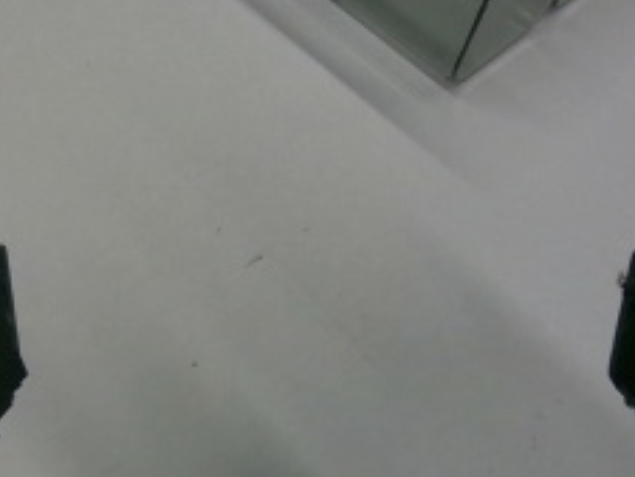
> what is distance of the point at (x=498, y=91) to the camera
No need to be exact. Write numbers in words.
two hundred twenty-eight millimetres
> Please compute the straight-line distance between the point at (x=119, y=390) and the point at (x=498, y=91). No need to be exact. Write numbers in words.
one hundred sixty-five millimetres
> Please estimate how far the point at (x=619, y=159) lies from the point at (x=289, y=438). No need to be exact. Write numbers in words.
one hundred forty-eight millimetres
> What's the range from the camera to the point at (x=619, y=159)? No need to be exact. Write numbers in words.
two hundred twenty millimetres
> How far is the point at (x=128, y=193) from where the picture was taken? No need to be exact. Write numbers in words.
one hundred ninety millimetres
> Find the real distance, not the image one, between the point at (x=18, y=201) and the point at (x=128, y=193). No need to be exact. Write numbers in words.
thirty-four millimetres
